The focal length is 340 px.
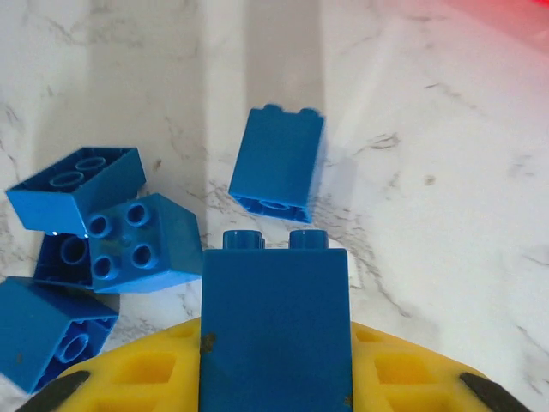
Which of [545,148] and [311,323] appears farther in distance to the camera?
[545,148]

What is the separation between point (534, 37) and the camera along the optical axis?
159 mm

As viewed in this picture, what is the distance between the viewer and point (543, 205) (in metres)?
0.141

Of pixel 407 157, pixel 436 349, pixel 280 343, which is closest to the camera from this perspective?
pixel 280 343

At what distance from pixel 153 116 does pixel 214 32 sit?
60 mm

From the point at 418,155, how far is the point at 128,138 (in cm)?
15.1

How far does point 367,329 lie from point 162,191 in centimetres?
12.8

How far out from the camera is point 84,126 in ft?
0.634

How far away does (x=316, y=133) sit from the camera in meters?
0.133

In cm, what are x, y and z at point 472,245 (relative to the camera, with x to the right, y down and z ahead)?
(8.4, 1.5, 14.2)

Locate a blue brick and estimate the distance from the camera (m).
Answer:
(274, 330), 0.067 m

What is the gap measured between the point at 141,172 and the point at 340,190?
100mm

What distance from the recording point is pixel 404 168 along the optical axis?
15.5 centimetres

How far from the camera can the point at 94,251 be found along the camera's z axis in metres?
0.129

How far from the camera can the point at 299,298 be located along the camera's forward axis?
69 millimetres

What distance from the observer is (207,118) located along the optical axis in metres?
0.180

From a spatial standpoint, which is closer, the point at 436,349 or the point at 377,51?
the point at 436,349

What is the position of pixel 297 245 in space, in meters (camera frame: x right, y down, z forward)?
(0.005, 0.008, 0.075)
